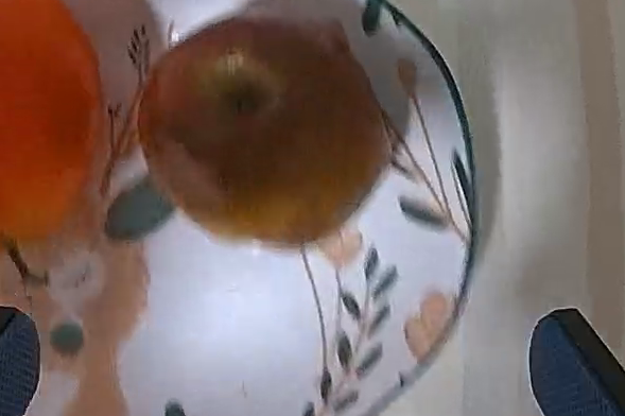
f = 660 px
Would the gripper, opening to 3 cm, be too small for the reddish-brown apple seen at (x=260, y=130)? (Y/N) Y
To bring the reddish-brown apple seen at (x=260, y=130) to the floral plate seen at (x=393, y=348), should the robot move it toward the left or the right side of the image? Right
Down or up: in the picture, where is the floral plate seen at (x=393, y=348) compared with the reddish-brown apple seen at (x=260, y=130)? Down
